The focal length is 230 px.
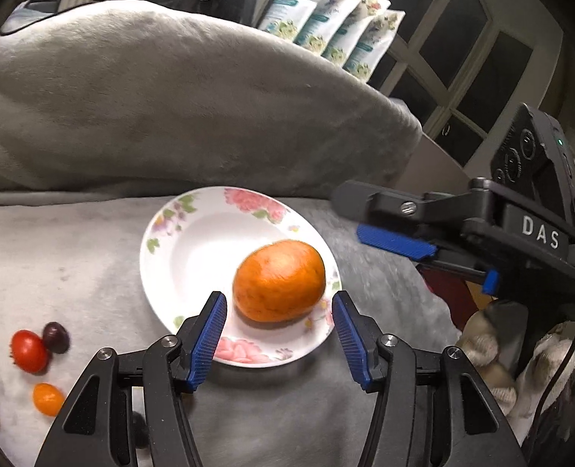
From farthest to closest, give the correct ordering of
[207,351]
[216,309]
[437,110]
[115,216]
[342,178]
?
[437,110] > [342,178] > [115,216] > [216,309] > [207,351]

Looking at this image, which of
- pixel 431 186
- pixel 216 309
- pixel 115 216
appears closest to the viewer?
pixel 216 309

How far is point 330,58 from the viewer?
36.1 cm

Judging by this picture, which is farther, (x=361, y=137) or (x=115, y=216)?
(x=361, y=137)

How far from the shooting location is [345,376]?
0.178 metres

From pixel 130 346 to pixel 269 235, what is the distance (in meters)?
0.173

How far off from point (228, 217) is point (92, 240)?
0.463 feet

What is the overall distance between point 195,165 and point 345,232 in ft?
0.739

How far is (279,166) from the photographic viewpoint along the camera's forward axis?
28.5cm

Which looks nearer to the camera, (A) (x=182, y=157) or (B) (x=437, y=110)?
(A) (x=182, y=157)

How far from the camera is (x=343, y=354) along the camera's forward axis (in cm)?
19.5

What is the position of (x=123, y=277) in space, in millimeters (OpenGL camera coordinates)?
(-135, -36, -155)

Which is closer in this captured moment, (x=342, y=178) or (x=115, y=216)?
(x=115, y=216)

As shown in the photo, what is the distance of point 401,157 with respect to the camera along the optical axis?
370mm

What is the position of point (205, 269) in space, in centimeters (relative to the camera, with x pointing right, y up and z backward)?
(-7.2, -3.2, -19.6)

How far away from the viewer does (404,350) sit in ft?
0.222

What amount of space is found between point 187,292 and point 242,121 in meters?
0.167

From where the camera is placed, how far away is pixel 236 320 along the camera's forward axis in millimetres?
171

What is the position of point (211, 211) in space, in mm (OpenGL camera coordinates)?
(-76, 22, -222)

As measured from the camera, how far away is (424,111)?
4.561 ft

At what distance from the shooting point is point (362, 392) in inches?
6.71

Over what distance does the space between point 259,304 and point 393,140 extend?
33.3 centimetres

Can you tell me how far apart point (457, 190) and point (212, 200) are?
0.814 metres
